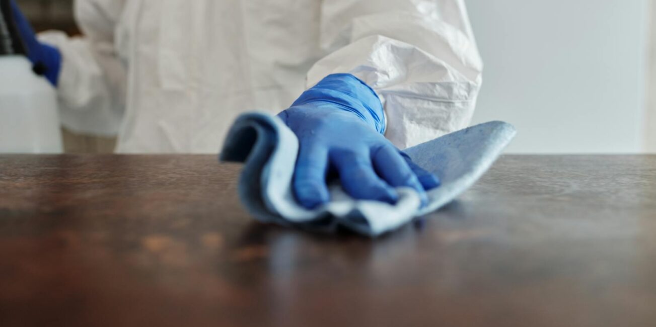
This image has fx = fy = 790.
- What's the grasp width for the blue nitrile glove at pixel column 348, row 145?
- The span of the blue nitrile glove at pixel column 348, row 145 from edge to edge is 0.115 m.
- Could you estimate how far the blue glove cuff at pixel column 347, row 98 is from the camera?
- From the viewpoint of this photo, the blue glove cuff at pixel column 347, row 98 is 0.969 m away.
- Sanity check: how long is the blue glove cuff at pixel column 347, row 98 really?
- From one end to the other, the blue glove cuff at pixel column 347, row 98 is roughly 0.096 m.
